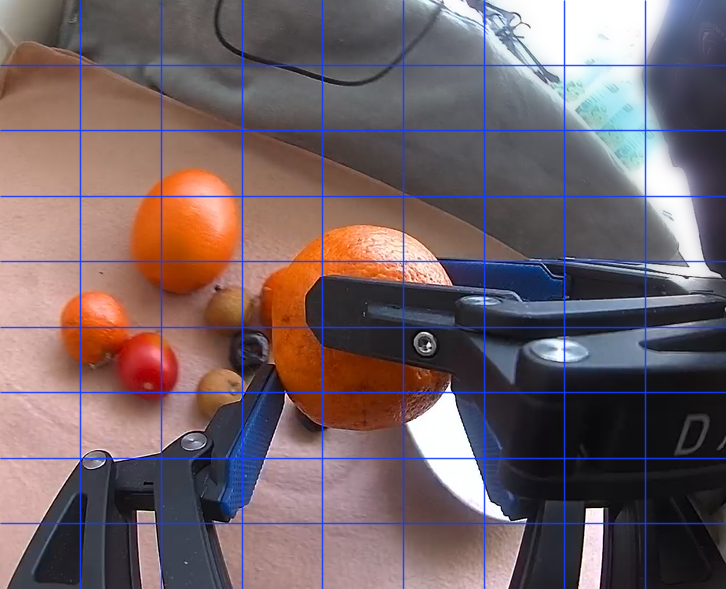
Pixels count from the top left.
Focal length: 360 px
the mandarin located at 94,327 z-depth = 13cm
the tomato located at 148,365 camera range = 14cm
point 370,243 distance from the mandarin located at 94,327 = 13cm
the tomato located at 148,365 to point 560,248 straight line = 45cm
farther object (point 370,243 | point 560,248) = point 560,248
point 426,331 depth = 7cm
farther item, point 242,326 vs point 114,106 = point 114,106
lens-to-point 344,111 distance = 27cm
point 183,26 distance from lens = 22cm
